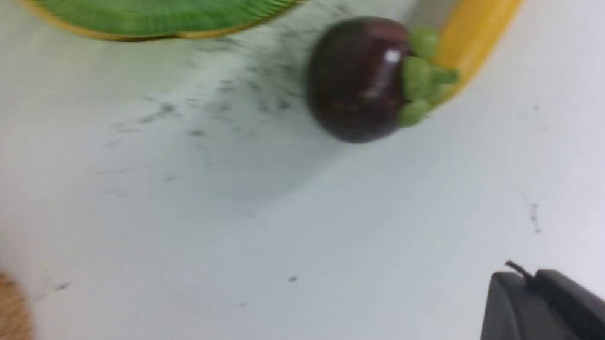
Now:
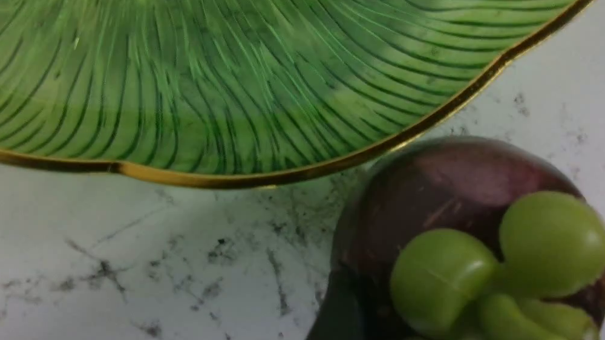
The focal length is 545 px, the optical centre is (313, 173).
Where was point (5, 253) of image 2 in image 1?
[130, 111]
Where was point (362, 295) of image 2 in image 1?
on the gripper
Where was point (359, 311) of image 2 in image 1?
on the gripper
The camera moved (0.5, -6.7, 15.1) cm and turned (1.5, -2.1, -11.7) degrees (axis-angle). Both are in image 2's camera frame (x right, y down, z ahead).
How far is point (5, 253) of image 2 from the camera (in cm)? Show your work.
In image 1: (130, 111)
Lens distortion: small
With the camera's turn undone = (130, 111) rotated by (-1.5, 2.1, 11.7) degrees = (167, 93)
Disparity in x = 167 - 5 = 162 px
Pixels from centre = 167 - 313 = -146 px
Depth = (focal length * move right - pixels from centre * move ahead) / disparity = (545 * 0.5 - (-146) * 15.1) / 162 = (272.5 - (-2204.6)) / 162 = 2477.1 / 162 = 15.3 cm
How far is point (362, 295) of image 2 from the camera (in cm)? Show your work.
In image 1: it moves with the camera, so can't triangulate
Estimated depth ~ 10.6 cm
